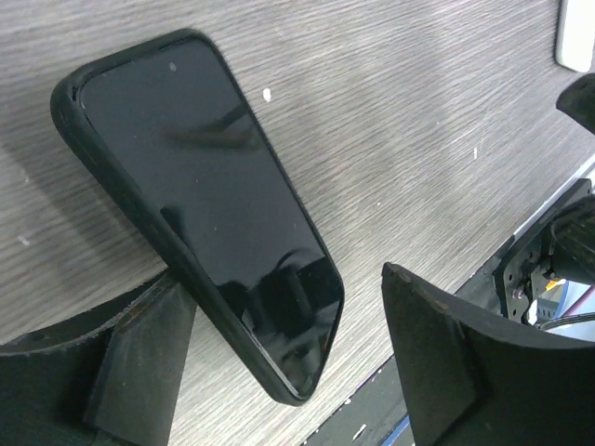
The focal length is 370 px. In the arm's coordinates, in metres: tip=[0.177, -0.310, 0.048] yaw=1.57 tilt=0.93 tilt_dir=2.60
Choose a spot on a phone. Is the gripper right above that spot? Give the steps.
Phone: pixel (155, 116)
Where the gripper would land: (283, 267)
Offset right in the image ≈ -0.049 m
Offset up in the image ≈ 0.057 m
Image right, in the arm's axes = (cos(yaw), sin(yaw)) = (cos(1.57), sin(1.57)) = (0.001, 1.000)
Image up, in the arm's axes = (-sin(yaw), cos(yaw)) = (-1.000, 0.001)
Move = offset right * image right + offset up * image up = -0.049 * (0.001, 1.000) + 0.057 * (-1.000, 0.001) = (-0.057, -0.049) m
New position = tip + move = (0.177, -0.310) + (-0.057, -0.049) = (0.120, -0.359) m
Length of the move = sqrt((-0.057)^2 + (-0.049)^2) = 0.075 m
Lined up (within 0.02 m)? 0.075 >= 0.02, so no
